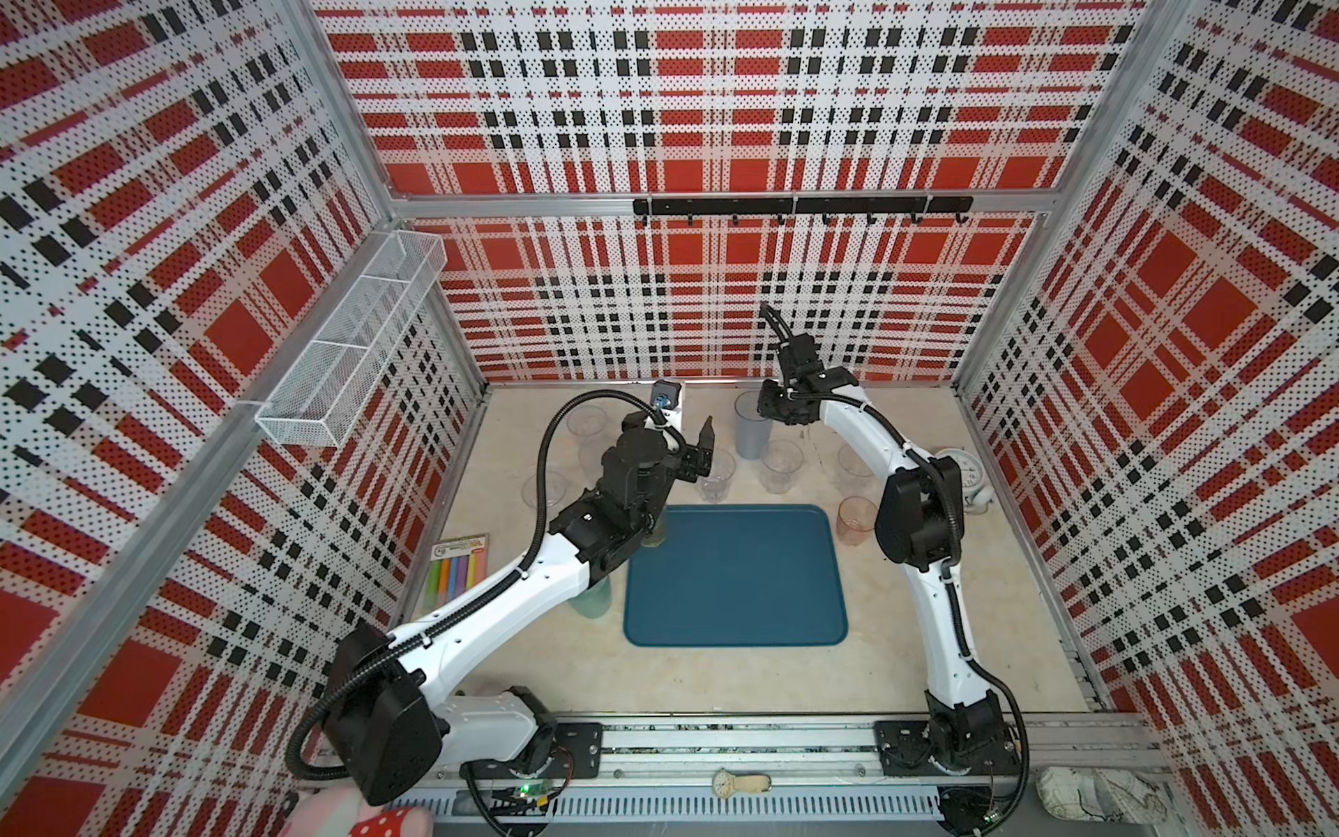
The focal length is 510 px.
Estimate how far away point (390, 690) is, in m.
0.395
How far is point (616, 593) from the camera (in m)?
0.900
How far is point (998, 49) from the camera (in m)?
0.751
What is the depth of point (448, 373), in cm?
115.3
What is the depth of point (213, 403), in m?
0.598
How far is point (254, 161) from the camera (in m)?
0.656
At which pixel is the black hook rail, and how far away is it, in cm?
(913, 206), 90.3 cm
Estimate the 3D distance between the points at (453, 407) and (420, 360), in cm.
16.1
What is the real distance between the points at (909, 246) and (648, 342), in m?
0.589
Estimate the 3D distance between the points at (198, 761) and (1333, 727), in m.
1.242
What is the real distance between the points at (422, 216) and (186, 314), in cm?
45.9
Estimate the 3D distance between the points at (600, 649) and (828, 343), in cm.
83.0
